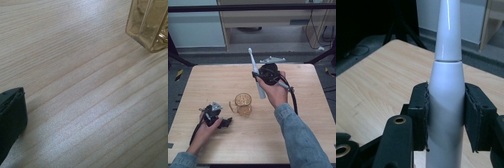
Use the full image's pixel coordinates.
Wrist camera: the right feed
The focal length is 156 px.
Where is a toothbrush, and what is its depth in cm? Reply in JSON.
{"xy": [445, 89], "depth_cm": 8.5}
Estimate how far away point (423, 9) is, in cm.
152.2
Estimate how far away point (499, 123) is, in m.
0.07
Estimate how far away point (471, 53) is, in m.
1.48
